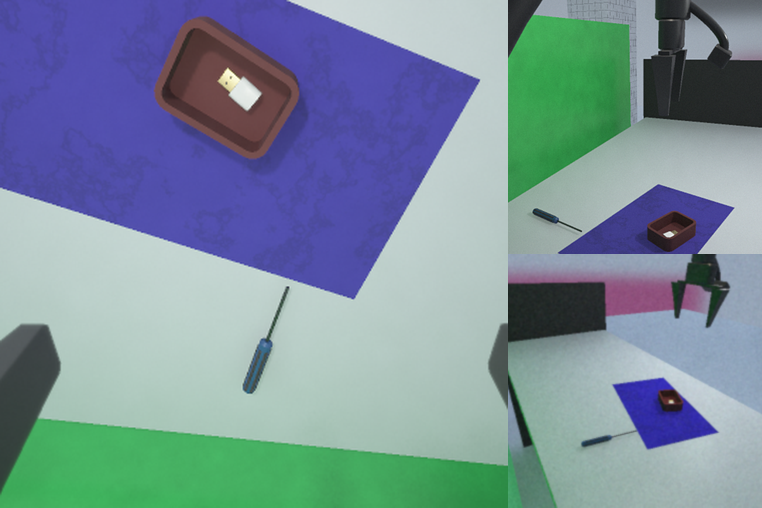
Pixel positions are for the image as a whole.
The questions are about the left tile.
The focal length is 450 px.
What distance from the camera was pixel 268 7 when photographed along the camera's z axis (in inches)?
12.06

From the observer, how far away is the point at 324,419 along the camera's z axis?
52.6cm

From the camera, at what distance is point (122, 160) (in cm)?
37.3

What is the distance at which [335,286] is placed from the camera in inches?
16.72

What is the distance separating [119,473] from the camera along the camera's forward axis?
23.76 inches

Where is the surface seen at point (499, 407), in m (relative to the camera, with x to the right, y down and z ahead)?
(0.278, 0.174, 0.496)

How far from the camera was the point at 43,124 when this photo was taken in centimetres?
36.2

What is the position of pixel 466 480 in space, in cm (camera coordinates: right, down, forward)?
(30.6, 32.6, 63.0)

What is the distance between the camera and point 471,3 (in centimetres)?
29.6

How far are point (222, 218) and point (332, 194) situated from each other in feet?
0.321

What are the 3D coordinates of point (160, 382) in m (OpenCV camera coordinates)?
(-0.106, 0.145, 0.510)

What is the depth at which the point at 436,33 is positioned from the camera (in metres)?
0.307

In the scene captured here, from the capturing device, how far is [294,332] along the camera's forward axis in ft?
1.504

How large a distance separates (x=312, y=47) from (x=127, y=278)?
26.6 centimetres
